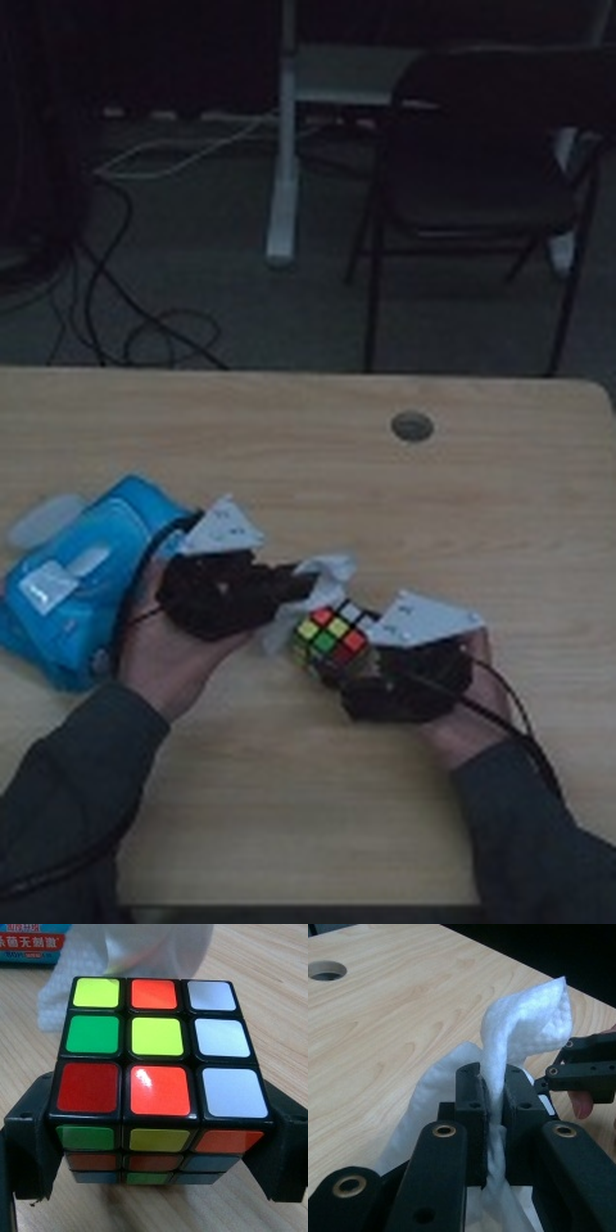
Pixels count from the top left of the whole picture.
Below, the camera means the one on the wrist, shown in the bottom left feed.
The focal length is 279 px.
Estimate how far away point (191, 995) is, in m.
0.093
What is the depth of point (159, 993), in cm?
9.3
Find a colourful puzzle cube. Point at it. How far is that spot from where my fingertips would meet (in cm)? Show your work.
Where the fingertips would meet: at (142, 1099), depth ≈ 11.2 cm
Colourful puzzle cube: at (157, 1074), depth ≈ 7.6 cm
Ahead = object depth - fingertip depth = 7.6 - 11.2 = -3.6 cm
Right of the fingertips ≈ 0.1 cm
Down from the fingertips ≈ -0.9 cm
Total distance = √(ahead² + right² + down²) = √((-3.6)² + 0.1² + (-0.9)²) = 3.7 cm
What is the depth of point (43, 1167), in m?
0.072
